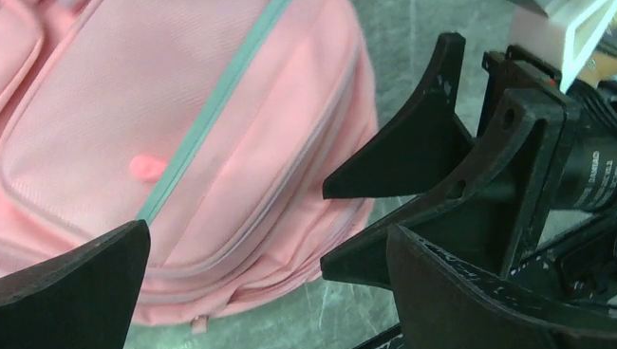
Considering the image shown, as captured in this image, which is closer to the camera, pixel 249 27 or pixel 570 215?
pixel 249 27

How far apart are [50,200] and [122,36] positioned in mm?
101

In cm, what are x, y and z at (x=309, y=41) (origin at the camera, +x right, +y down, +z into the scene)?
(0.0, -8.0, 24.7)

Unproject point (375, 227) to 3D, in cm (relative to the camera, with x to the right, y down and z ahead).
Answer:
(3.1, 2.4, 19.2)

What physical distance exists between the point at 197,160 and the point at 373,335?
9.71 inches

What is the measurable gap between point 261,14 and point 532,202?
0.17 meters

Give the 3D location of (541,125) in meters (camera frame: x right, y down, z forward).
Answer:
(0.080, -0.017, 0.146)

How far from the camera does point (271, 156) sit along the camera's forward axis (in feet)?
0.79

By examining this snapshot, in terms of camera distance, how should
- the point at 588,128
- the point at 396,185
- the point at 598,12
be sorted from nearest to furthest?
the point at 598,12 → the point at 588,128 → the point at 396,185

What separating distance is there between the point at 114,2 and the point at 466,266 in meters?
0.23

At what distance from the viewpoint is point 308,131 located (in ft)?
0.81

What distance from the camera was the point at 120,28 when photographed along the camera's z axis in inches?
8.96

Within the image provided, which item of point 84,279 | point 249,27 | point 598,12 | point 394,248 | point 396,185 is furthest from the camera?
point 396,185

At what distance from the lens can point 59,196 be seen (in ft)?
0.71

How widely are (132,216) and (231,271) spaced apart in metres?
0.09

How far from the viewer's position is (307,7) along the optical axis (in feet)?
0.81

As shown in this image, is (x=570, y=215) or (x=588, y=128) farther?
(x=570, y=215)

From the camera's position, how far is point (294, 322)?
352 mm

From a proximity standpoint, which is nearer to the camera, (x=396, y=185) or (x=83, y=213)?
(x=83, y=213)

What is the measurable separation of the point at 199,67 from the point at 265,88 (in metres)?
0.04

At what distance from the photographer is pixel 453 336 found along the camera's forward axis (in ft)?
0.30

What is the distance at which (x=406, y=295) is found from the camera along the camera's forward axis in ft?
0.41

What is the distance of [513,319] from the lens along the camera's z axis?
70mm
